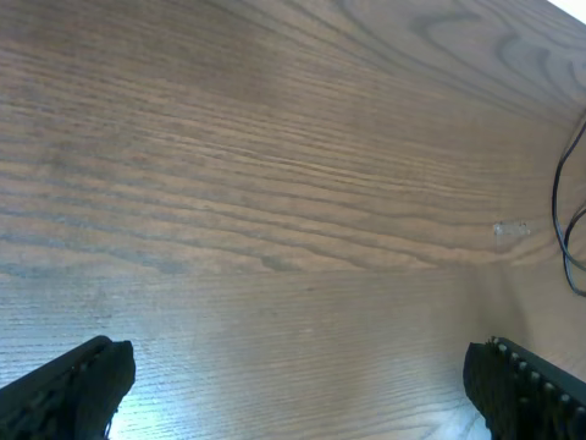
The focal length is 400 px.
- How much distance separates the camera from the spot at [277, 274] (cm)?
= 33.2
- How much distance separates the camera from the spot at [358, 210] (cm)?
= 37.1
- How much distance separates the camera from the spot at [171, 65] (cm)?
= 28.2
- How much distance separates the camera from the spot at [350, 34] (cm)?
= 35.7
- How much distance separates the camera from the spot at [250, 289] (cm)?
= 32.0
- How much distance separates the camera from the spot at [465, 407] (cm)?
= 46.6
